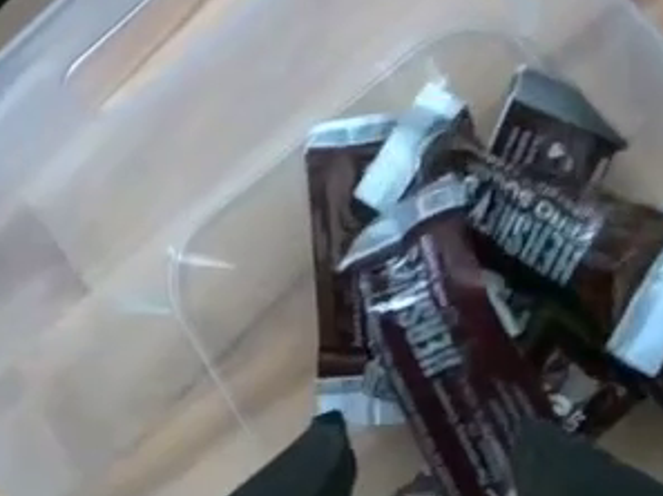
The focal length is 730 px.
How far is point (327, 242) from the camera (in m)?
0.174
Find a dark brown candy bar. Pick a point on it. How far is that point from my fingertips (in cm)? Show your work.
Where the fingertips would meet: at (435, 448), depth ≈ 11.0 cm
Dark brown candy bar: at (458, 372), depth ≈ 15.4 cm
Forward = object depth - fingertip depth = 15.4 - 11.0 = 4.4 cm
Right of the fingertips ≈ 0.9 cm
Down from the fingertips ≈ -0.8 cm
Total distance = sqrt(forward^2 + right^2 + down^2) = sqrt(4.4^2 + 0.9^2 + (-0.8)^2) = 4.6 cm
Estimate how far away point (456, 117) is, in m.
0.165
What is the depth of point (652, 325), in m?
0.145
